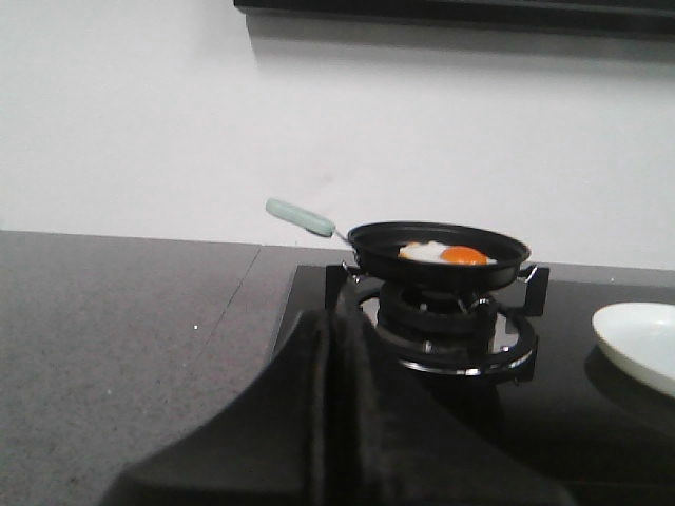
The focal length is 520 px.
Which object has the greater depth, the spot at pixel (58, 351) or the spot at pixel (317, 387)? Answer in JSON. -> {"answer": "spot at pixel (58, 351)"}
How far from the camera would you say the spot at pixel (306, 161) is, in cm? Roughly is fine. Answer in JSON. -> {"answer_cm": 73}
Check whether the spot at pixel (150, 338) lies at a greater depth than the spot at pixel (282, 291). Answer in JSON. -> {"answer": false}
camera distance: the spot at pixel (228, 326) less than the spot at pixel (471, 138)? Answer in JSON. -> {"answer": true}
The spot at pixel (306, 161) is how far from the spot at pixel (317, 387), in cm? Roughly is fine. Answer in JSON. -> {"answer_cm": 66}
How far off is the spot at pixel (150, 338) from the spot at pixel (471, 138), in cm? Roughly is fine. Answer in JSON. -> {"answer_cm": 49}
Checking: how far is the spot at pixel (58, 351) from the spot at pixel (228, 326), in cm? Roughly is fine. Answer in JSON. -> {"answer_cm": 14}
